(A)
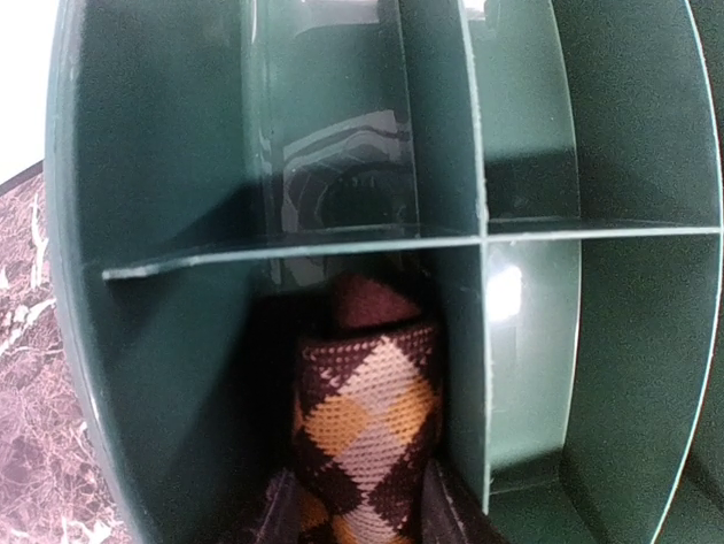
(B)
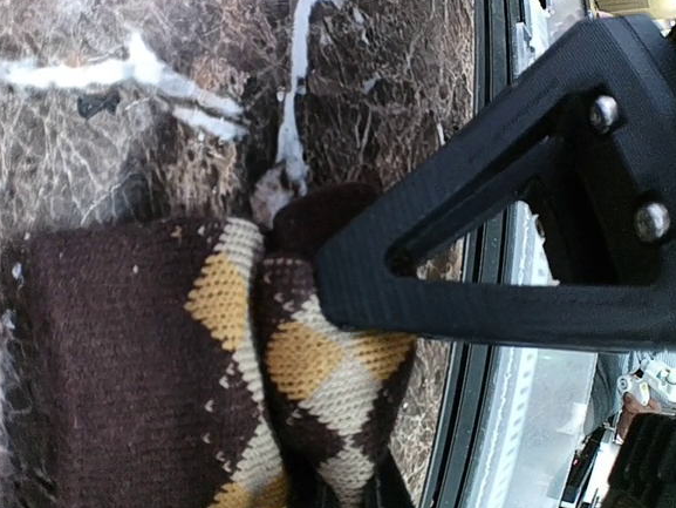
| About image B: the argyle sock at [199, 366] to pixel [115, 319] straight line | 1.7 cm |
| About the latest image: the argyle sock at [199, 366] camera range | 6.6 cm |
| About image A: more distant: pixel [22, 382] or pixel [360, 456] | Pixel [22, 382] |
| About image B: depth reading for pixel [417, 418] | 14.5 cm |
